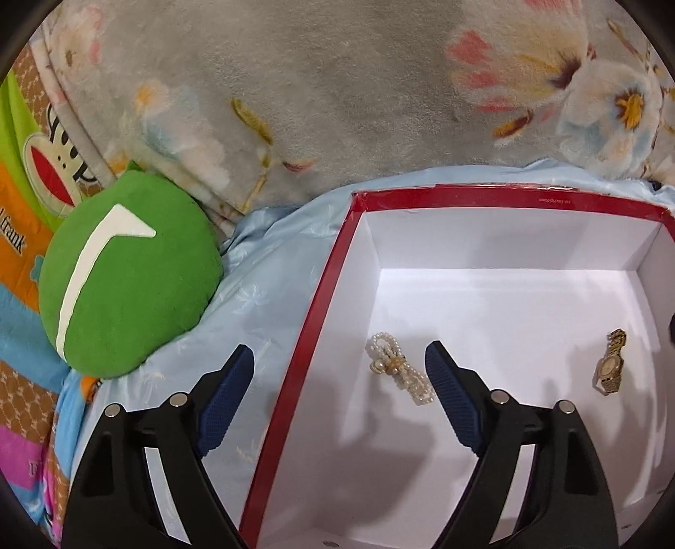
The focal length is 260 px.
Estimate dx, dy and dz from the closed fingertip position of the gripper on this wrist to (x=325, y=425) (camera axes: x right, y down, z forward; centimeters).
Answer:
(-0.7, 6.3, 1.8)

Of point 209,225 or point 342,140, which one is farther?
point 209,225

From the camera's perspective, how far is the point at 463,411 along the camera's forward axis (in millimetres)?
73

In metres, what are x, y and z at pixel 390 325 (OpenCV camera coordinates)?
(0.045, 0.043, 0.214)

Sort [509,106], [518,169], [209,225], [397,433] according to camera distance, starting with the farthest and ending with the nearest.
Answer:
1. [209,225]
2. [518,169]
3. [509,106]
4. [397,433]

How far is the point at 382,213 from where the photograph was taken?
0.655ft

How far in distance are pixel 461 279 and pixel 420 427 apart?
13.1cm

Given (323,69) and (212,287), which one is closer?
(323,69)

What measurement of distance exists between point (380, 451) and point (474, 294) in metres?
0.149

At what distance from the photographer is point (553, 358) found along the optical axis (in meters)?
0.147

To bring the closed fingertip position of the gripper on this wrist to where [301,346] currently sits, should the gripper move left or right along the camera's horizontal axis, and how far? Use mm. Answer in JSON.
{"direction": "left", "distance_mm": 19}

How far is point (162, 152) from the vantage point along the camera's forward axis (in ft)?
0.885

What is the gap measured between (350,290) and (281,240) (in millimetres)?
167

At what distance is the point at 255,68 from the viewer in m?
0.189

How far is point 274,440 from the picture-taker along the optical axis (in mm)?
107

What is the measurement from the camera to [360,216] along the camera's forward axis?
198 millimetres

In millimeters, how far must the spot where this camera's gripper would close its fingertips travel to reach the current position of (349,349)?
54

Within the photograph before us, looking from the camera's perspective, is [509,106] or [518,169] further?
[518,169]

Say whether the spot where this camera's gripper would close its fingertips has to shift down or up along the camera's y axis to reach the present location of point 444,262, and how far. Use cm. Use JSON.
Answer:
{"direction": "up", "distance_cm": 4.5}

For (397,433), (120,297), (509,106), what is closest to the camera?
(397,433)

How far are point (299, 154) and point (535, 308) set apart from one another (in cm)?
29.5

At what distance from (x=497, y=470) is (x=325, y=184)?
12.63 inches

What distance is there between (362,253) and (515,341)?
14.6 centimetres

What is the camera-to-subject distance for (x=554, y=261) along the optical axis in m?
0.174

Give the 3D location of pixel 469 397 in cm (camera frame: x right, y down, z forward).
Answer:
(4.4, 4.1, 7.2)

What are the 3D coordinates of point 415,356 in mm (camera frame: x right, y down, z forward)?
(61, 64, 190)

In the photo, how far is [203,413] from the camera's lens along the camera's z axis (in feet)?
0.217
